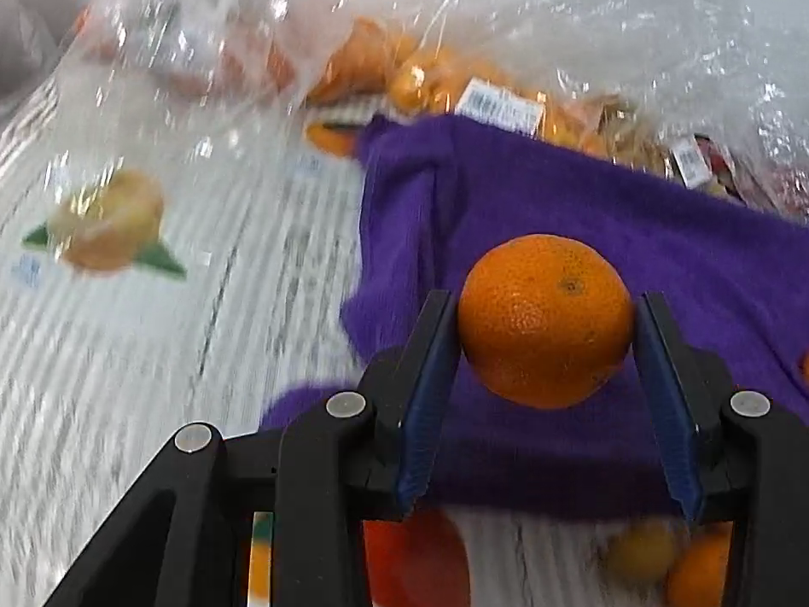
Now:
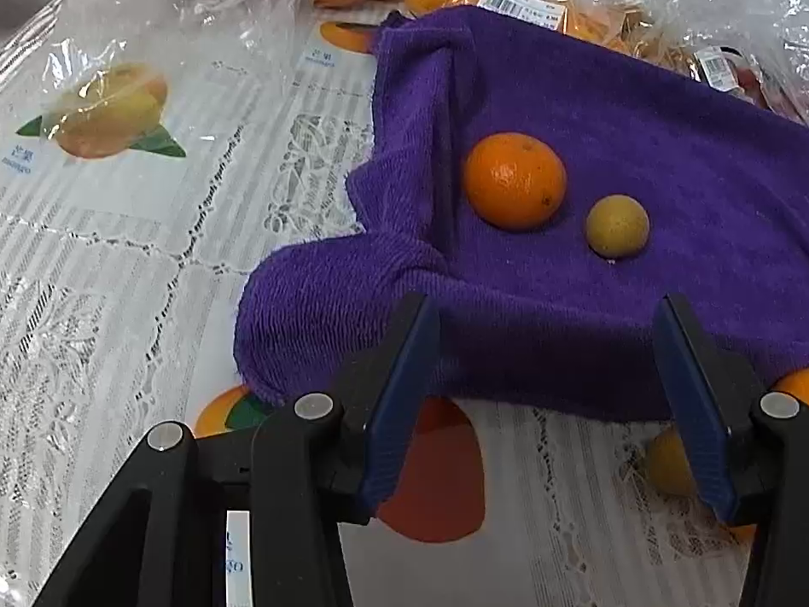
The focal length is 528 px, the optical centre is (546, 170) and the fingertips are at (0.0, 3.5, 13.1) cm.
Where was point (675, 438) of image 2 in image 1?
[636, 531]
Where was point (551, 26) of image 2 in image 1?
[530, 128]
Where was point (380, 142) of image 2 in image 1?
[368, 265]
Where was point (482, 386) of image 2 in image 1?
[468, 493]
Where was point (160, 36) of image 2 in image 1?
[153, 142]
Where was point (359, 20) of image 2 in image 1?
[344, 118]
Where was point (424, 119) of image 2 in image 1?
[409, 248]
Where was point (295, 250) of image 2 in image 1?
[301, 380]
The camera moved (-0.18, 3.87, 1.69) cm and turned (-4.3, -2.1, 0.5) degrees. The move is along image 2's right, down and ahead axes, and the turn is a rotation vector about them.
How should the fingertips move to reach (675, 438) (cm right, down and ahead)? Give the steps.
Match in image 1: (636, 531)
Lens distortion: too large to triangulate
Depth ≈ 14.7 cm
Right of the camera ≈ 4.1 cm
Down from the camera ≈ 8.4 cm
From the fingertips = (right, down, depth) − fingertips = (4.1, 8.4, 14.7) − (0.0, 3.5, 13.1) = (4.1, 4.9, 1.6) cm
Between the fingers? no
